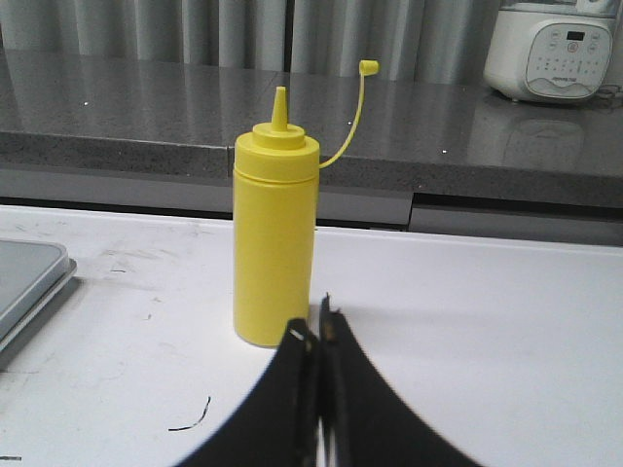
Question: Does the hand's line of travel pass the bottle seen at (277, 165) at a distance of 0.012 metres or less?
Answer: No.

Question: The bottle seen at (277, 165): how far in front of the fingers, along the direction the hand points, in m?
Answer: 0.212 metres.

